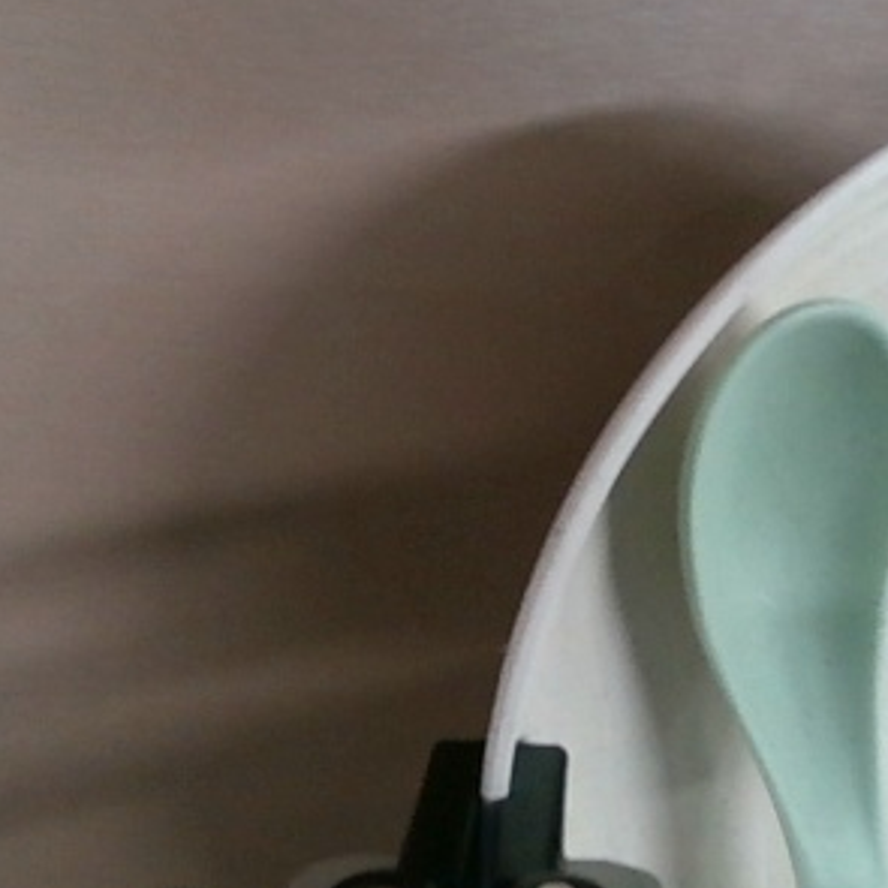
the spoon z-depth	6.4in.
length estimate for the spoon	2.9in.
